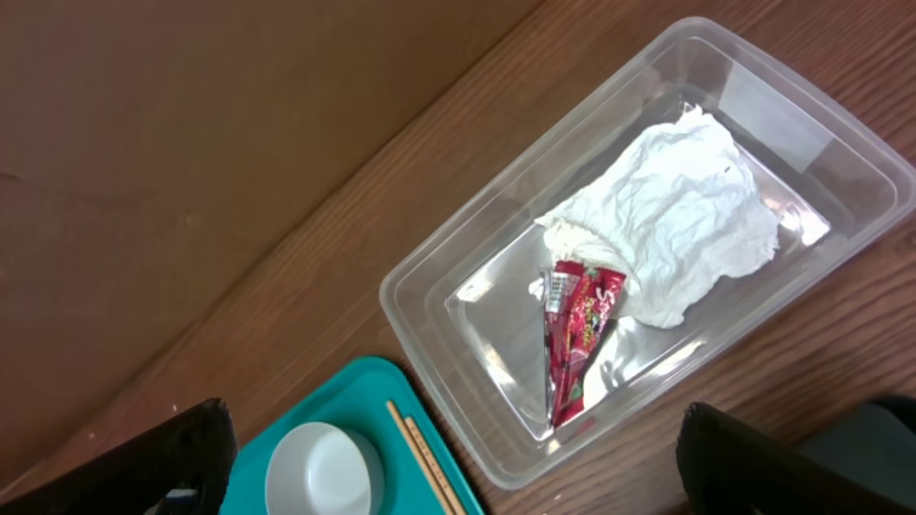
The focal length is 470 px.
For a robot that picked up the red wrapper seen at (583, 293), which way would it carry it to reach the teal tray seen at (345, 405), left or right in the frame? Left
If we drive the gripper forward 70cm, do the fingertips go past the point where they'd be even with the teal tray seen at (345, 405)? Yes
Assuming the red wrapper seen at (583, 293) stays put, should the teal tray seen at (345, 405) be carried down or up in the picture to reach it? Up
